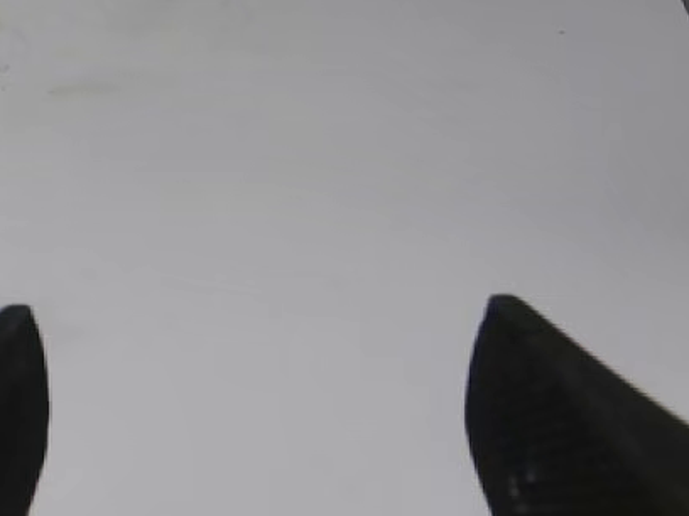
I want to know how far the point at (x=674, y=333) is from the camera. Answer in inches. Around 15.4 in.
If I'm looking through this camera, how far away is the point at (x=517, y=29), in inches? Around 19.4 in.
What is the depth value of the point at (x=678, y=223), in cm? I'd say 42.7 cm.
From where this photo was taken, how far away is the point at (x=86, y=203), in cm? I'd say 37.6 cm.
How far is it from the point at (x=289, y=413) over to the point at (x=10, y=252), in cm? It comes to 14.1 cm.
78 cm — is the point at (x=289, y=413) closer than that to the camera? Yes
